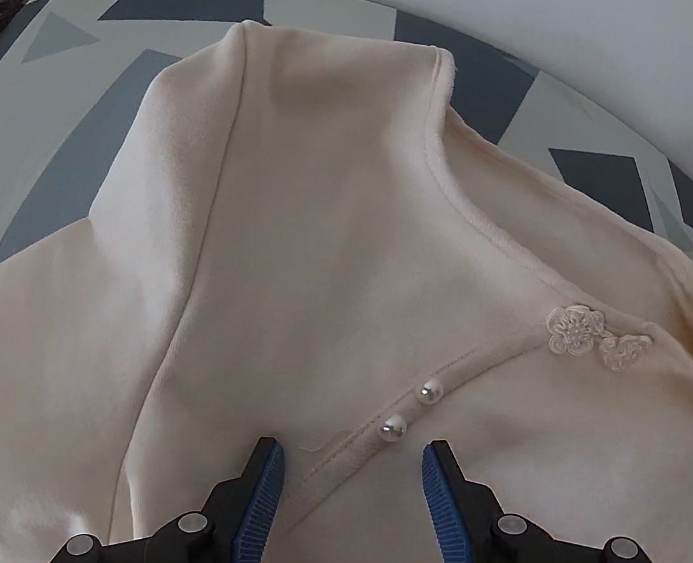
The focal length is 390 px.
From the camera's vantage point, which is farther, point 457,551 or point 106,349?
point 106,349

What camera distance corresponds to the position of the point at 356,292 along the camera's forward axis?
13.2 cm

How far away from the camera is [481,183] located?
168mm

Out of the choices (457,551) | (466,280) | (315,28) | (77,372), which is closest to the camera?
(457,551)

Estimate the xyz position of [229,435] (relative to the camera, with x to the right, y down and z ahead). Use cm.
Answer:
(-3.6, 4.6, 10.8)

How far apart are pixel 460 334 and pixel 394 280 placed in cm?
3.0

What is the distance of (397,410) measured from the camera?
0.391 feet

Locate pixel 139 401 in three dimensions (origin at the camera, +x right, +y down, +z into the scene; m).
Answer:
(-0.063, 0.034, 0.103)

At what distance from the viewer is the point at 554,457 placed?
12.1 cm

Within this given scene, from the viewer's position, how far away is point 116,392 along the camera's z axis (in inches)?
4.12

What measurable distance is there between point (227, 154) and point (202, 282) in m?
0.05

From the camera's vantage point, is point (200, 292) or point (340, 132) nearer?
point (200, 292)

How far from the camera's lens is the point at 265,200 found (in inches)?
5.21

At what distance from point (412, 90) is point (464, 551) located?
167 mm

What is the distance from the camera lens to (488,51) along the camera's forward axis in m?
0.23

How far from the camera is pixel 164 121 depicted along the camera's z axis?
11.6cm

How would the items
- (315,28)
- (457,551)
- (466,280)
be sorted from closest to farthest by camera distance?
(457,551) < (466,280) < (315,28)

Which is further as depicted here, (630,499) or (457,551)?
(630,499)

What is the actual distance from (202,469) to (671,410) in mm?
209

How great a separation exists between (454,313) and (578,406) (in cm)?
6.5

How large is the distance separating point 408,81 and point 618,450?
182mm

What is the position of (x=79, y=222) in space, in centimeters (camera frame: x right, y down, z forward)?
(-10.6, -2.8, 13.0)

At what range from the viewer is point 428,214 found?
0.15m
